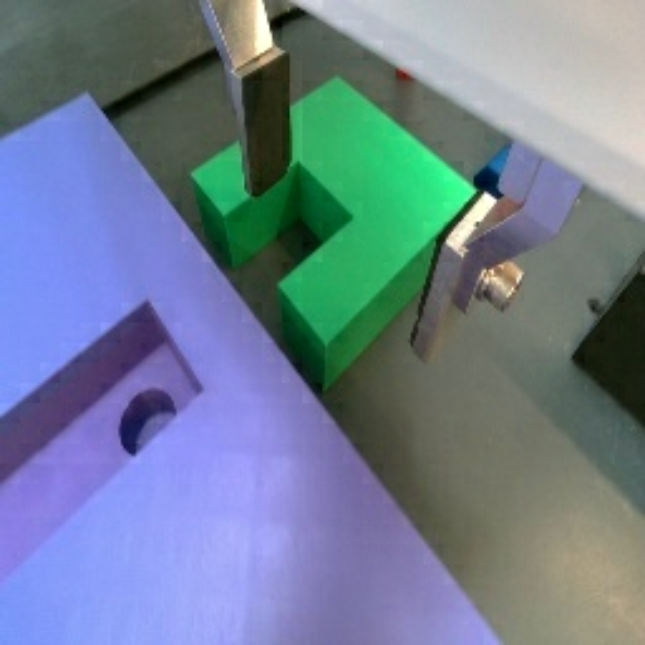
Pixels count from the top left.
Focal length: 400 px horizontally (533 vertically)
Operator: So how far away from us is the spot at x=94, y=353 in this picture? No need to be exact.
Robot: 125 millimetres
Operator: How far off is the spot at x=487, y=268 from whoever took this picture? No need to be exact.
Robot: 104 millimetres
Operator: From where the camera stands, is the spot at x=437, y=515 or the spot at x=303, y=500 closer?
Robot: The spot at x=303, y=500
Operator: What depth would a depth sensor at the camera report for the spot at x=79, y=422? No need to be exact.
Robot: 133 millimetres
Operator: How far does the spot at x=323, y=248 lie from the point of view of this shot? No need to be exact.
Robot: 173 millimetres
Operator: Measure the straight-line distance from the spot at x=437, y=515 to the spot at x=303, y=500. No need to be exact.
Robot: 75 millimetres
